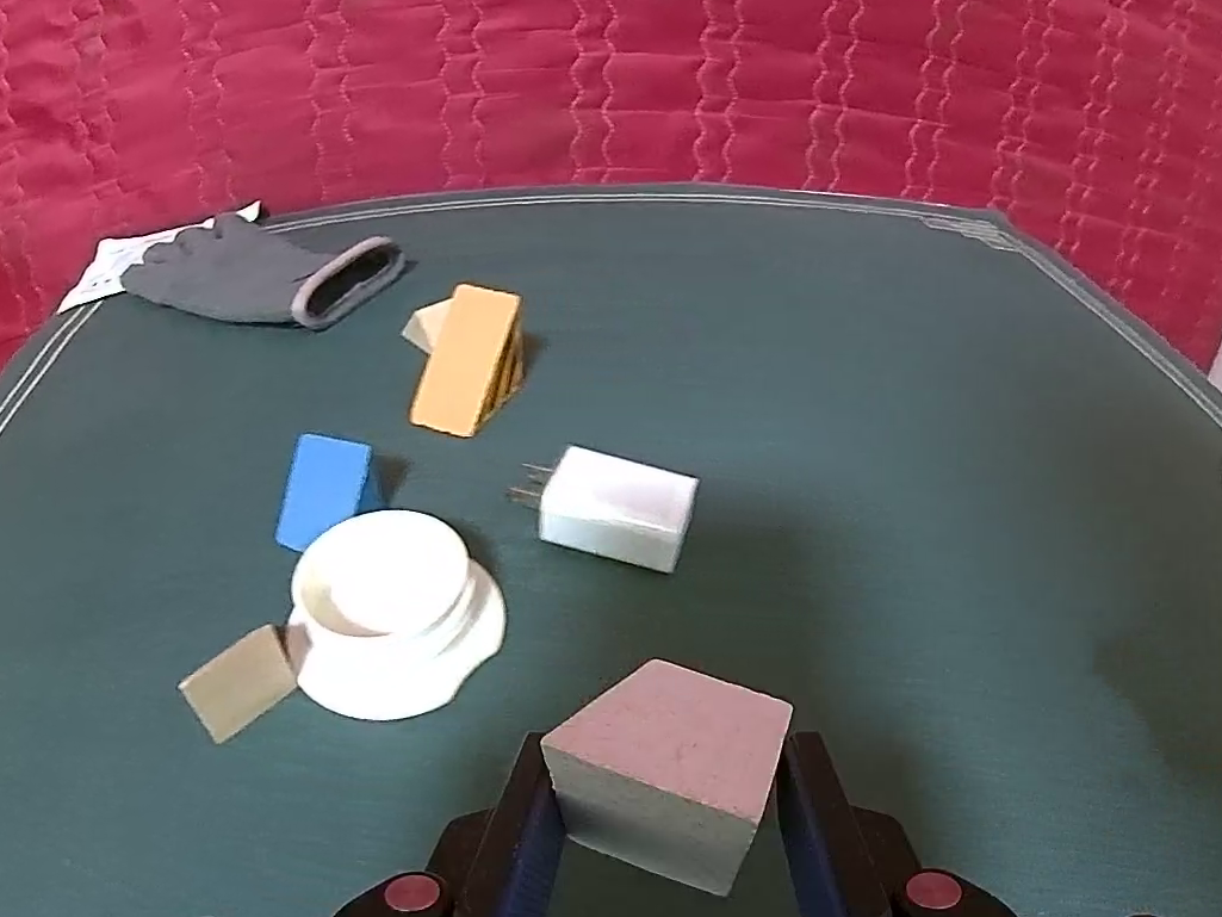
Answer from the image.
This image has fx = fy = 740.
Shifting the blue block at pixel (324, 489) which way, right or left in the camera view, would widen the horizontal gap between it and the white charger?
Left
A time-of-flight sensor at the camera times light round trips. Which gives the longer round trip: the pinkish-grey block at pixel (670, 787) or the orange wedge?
The orange wedge
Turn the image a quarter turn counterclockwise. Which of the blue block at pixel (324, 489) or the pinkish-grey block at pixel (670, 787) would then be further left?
The blue block
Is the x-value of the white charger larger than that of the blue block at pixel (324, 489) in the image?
Yes
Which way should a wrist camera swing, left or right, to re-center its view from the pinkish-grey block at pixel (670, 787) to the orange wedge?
Left
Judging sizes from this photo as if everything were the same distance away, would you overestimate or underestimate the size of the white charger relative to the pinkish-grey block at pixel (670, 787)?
Underestimate
